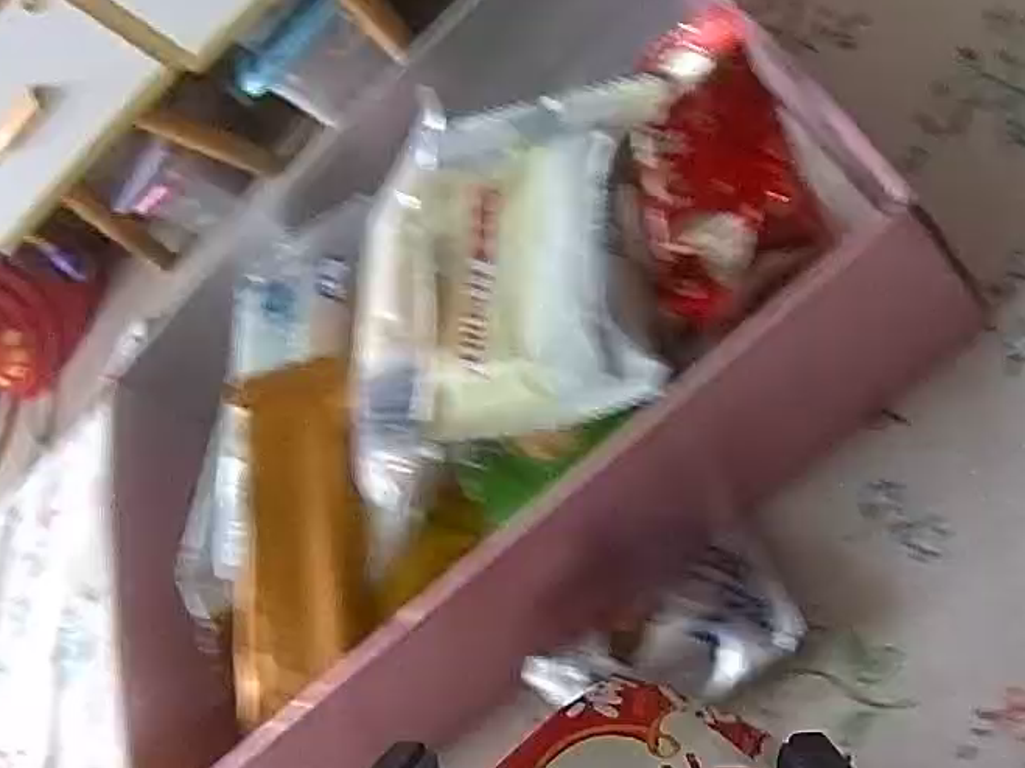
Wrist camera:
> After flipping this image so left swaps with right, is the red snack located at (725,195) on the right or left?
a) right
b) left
b
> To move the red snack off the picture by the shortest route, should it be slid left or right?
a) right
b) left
a
